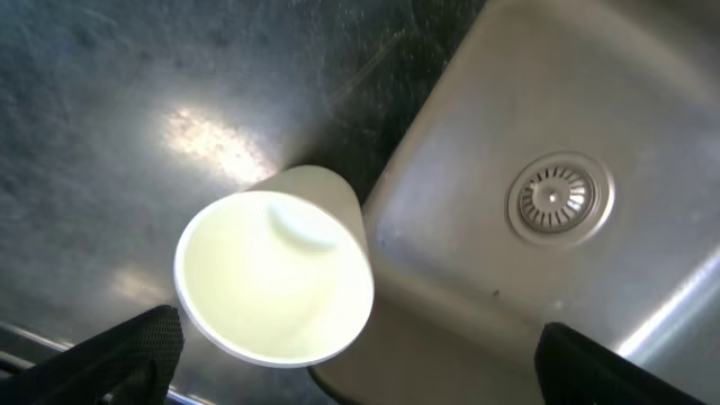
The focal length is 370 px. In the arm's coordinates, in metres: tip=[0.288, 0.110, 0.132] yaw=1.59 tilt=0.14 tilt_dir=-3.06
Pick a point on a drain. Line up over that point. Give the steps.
Drain: pixel (560, 198)
Where the gripper would land: (364, 185)
Gap right in the picture ≈ 0.118 m
Gap up in the picture ≈ -0.007 m
Picture right, in the arm's axes = (cos(yaw), sin(yaw)) = (cos(1.59), sin(1.59)) = (-0.019, 1.000)
Picture up, in the arm's axes = (-sin(yaw), cos(yaw)) = (-1.000, -0.019)
Move = gap right × picture right + gap up × picture up = 0.118 × (-0.019, 1.000) + (-0.007) × (-1.000, -0.019) = (0.005, 0.118) m
New position = tip + move = (0.288, 0.110) + (0.005, 0.118) = (0.293, 0.228) m
Distance to move = √(0.005² + 0.118²) = 0.118 m
Already lined up (within 0.02 m)? 0.118 ≥ 0.02, so no
